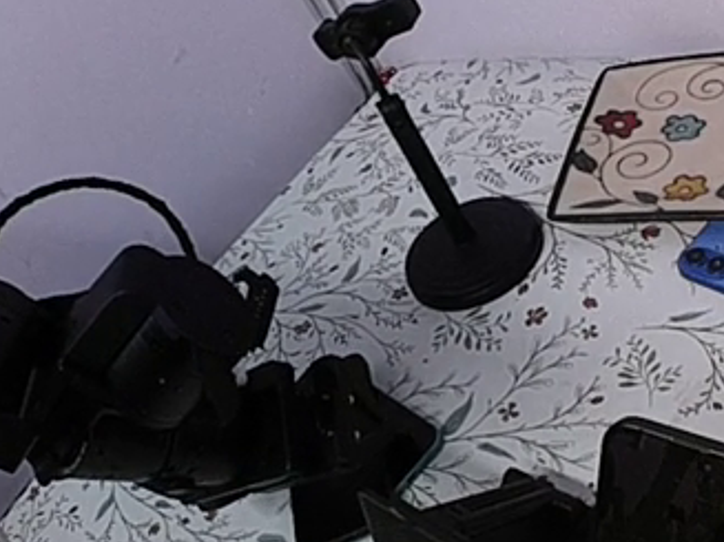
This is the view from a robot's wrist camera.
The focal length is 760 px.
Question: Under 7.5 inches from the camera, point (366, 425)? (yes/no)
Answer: no

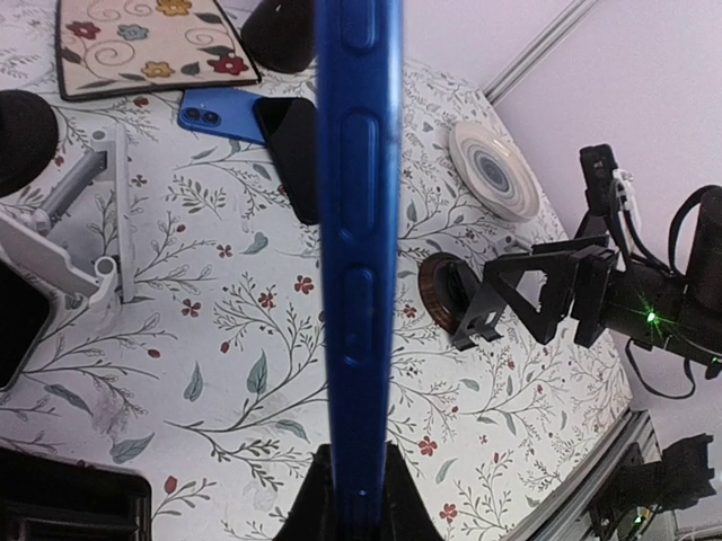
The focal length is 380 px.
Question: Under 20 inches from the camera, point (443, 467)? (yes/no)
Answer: yes

